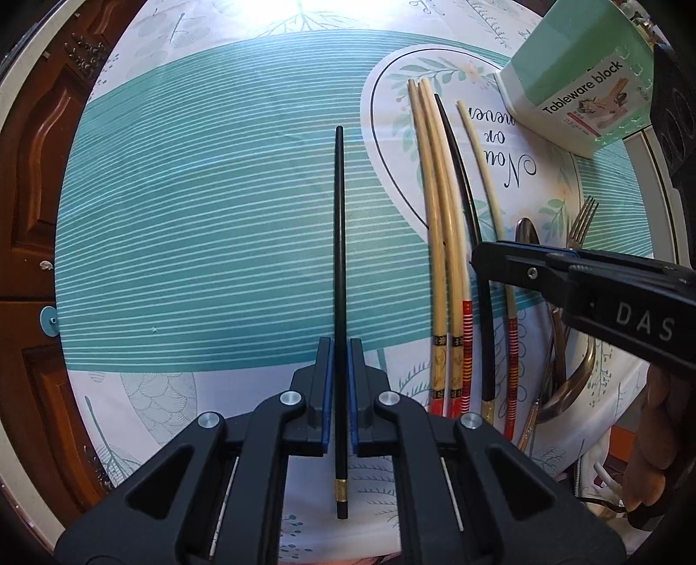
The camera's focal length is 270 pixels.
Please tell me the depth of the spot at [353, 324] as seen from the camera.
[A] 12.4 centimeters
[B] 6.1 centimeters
[A]
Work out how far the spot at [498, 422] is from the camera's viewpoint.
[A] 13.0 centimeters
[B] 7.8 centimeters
[A]
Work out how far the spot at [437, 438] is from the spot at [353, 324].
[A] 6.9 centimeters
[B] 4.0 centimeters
[A]
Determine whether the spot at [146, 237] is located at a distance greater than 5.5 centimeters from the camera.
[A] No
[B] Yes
[B]
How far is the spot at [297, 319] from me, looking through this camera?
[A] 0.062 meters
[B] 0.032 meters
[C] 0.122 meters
[C]
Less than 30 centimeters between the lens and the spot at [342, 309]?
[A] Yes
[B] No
[A]
